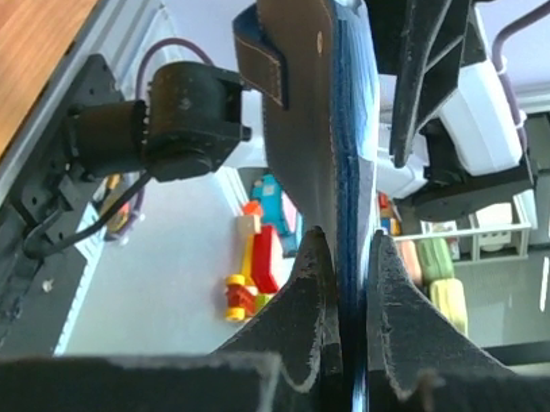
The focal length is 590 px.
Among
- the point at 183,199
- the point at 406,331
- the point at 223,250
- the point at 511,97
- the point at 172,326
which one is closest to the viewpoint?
the point at 406,331

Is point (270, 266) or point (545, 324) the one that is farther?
point (545, 324)

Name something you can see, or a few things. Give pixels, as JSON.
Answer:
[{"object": "holder", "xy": [308, 100]}]

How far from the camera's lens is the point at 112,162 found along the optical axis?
515 mm

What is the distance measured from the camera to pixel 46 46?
1.681 ft

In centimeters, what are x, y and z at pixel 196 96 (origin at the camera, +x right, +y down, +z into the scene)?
(-6.1, -8.8, 47.5)

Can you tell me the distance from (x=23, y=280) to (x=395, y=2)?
342 mm

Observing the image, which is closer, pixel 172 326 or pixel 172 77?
pixel 172 77

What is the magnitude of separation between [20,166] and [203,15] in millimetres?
401

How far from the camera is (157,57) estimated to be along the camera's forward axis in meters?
0.724

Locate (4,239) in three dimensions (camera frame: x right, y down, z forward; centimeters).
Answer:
(-18.7, 2.3, 44.2)

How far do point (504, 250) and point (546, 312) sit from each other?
1.873ft

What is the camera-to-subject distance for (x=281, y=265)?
3.384 feet

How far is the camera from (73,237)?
46.9 centimetres

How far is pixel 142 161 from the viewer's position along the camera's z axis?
0.499 meters

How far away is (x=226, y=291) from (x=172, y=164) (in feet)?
1.379

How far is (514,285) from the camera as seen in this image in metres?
4.197

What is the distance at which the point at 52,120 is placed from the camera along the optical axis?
503mm
